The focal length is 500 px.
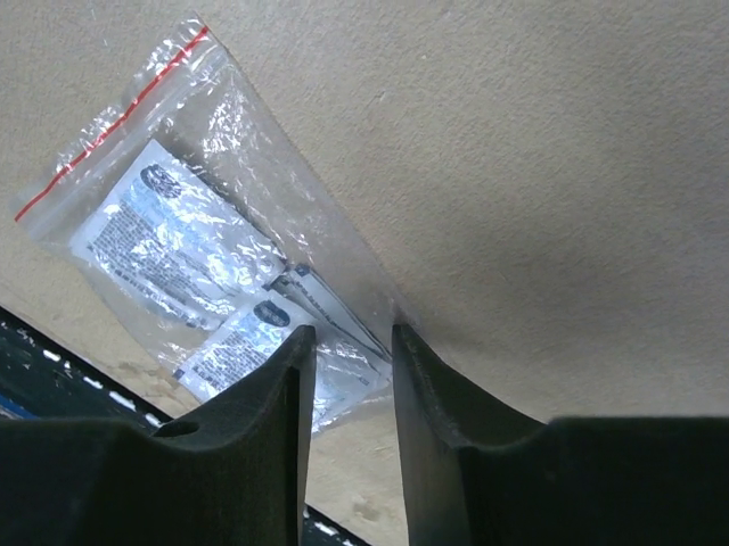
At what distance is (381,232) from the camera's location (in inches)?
5.24

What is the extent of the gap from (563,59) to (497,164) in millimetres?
25

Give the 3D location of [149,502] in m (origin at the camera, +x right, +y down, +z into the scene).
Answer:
(-0.017, 0.018, 0.038)

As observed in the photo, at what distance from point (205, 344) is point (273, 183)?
0.221 feet

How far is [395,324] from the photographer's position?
0.472ft

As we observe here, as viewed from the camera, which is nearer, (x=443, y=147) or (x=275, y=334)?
(x=443, y=147)

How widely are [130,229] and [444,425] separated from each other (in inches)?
4.40

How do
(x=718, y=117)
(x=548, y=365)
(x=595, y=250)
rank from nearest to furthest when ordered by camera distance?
(x=718, y=117)
(x=595, y=250)
(x=548, y=365)

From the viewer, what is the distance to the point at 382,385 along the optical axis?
0.164 m

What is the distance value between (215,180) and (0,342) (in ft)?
0.509

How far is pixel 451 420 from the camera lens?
7.5 centimetres

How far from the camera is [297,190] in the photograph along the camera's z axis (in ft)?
0.433

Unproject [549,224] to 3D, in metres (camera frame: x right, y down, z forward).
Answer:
(0.044, -0.012, 0.119)

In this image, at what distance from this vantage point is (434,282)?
0.138 m

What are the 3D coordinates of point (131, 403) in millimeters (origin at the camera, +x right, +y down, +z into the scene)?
(-104, 58, 217)

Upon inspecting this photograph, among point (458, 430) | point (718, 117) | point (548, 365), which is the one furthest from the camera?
point (548, 365)

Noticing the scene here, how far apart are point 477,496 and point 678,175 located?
8.8 centimetres

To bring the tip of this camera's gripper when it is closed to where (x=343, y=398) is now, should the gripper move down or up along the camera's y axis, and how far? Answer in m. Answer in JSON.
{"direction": "down", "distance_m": 0.026}

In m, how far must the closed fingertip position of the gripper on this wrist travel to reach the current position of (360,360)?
0.013

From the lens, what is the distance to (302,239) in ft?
0.462

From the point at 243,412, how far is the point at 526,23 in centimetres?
9.0

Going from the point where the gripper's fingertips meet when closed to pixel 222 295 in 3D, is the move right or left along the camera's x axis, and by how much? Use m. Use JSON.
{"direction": "left", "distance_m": 0.041}

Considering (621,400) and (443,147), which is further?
(621,400)

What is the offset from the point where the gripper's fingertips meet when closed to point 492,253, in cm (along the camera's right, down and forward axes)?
(3.6, -2.3, -2.2)

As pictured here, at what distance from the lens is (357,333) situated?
0.153m

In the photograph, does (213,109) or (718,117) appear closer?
(718,117)

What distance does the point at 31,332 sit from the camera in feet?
0.688
